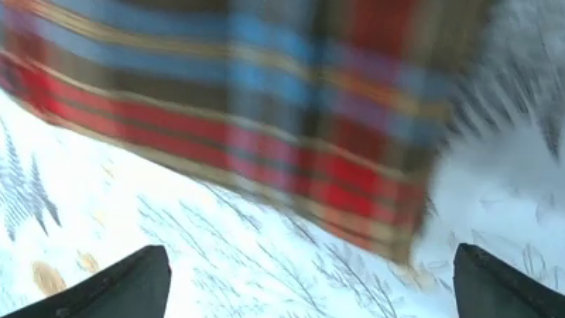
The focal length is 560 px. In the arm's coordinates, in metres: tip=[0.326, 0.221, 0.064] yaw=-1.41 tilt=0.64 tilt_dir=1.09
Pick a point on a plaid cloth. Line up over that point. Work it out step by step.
Plaid cloth: at (253, 14)
Going straight down, the gripper lands at: (355, 214)
Offset right in the picture ≈ -0.026 m
Offset up in the picture ≈ 0.059 m
Picture right, in the arm's axes = (cos(yaw), sin(yaw)) = (cos(-1.41), sin(-1.41)) = (0.160, -0.987)
Picture up, in the arm's axes = (-sin(yaw), cos(yaw)) = (0.987, 0.160)
Move = offset right × picture right + offset up × picture up = -0.026 × (0.160, -0.987) + 0.059 × (0.987, 0.160) = (0.054, 0.035) m
Target = tip + move = (0.326, 0.221) + (0.054, 0.035) = (0.380, 0.256) m
Distance to move = √(0.054² + 0.035²) = 0.064 m
Lined up to begin with (within 0.02 m)? 0.064 ≥ 0.02, so no
